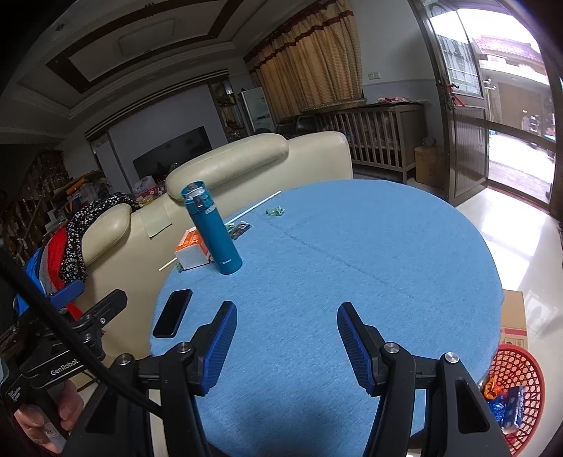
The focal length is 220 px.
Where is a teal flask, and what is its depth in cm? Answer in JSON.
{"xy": [214, 232], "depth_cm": 46.0}
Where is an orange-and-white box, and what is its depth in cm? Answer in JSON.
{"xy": [191, 251], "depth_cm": 55.6}
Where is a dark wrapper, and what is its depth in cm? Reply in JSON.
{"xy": [239, 228], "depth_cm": 67.9}
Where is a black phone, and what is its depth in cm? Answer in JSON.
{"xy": [173, 313], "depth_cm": 43.9}
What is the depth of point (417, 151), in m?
1.710
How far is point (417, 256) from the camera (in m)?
0.389
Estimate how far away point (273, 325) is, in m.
0.361
